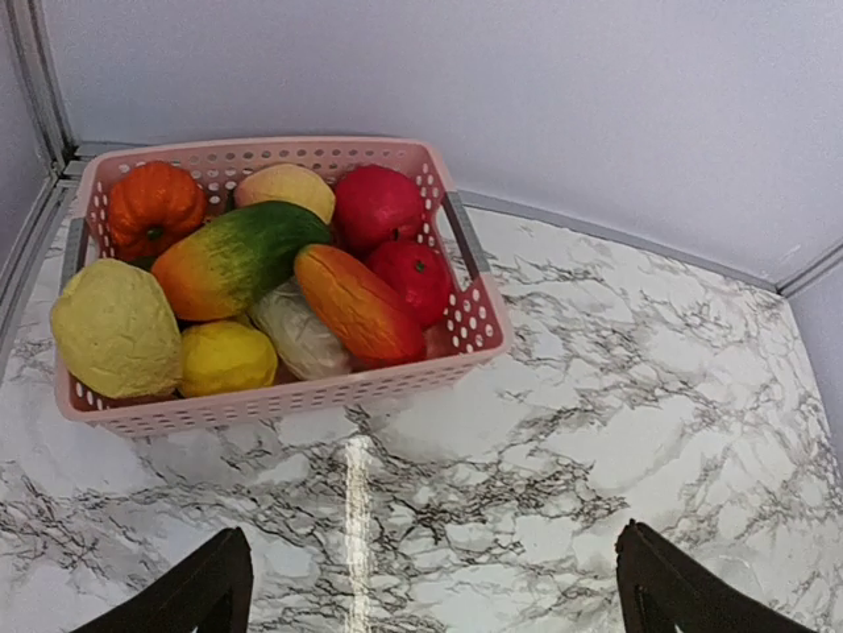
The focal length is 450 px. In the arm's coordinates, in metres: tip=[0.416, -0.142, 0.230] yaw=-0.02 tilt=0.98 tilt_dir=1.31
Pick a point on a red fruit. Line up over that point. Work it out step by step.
Red fruit: pixel (411, 267)
Spot straight below the gripper: (329, 555)
Gap right in the picture: about 0.036 m
Gap up in the picture: about 0.197 m
Picture right, in the arm's axes = (cos(yaw), sin(yaw)) = (cos(-0.02), sin(-0.02)) = (1.000, -0.020)
Picture up, in the arm's axes = (-sin(yaw), cos(yaw)) = (0.020, 1.000)
Move = gap right * picture right + gap up * picture up = 0.036 * (1.000, -0.020) + 0.197 * (0.020, 1.000) = (0.040, 0.196) m
Target = tip + move = (0.416, -0.142) + (0.040, 0.196) = (0.456, 0.054) m
Length of the move = sqrt(0.040^2 + 0.196^2) = 0.200 m
Lined up before moving (within 0.02 m)? 0.200 >= 0.02, so no
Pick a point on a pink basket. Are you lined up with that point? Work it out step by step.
Pink basket: pixel (472, 332)
Spot straight below the gripper: (329, 555)
Gap right in the picture: about 0.090 m
Gap up in the picture: about 0.162 m
Picture right, in the arm's axes = (cos(yaw), sin(yaw)) = (cos(-0.02), sin(-0.02)) = (1.000, -0.020)
Picture up, in the arm's axes = (-sin(yaw), cos(yaw)) = (0.020, 1.000)
Move = gap right * picture right + gap up * picture up = 0.090 * (1.000, -0.020) + 0.162 * (0.020, 1.000) = (0.093, 0.160) m
Target = tip + move = (0.416, -0.142) + (0.093, 0.160) = (0.509, 0.018) m
Length of the move = sqrt(0.093^2 + 0.160^2) = 0.185 m
Lined up (within 0.02 m)? 0.185 >= 0.02, so no
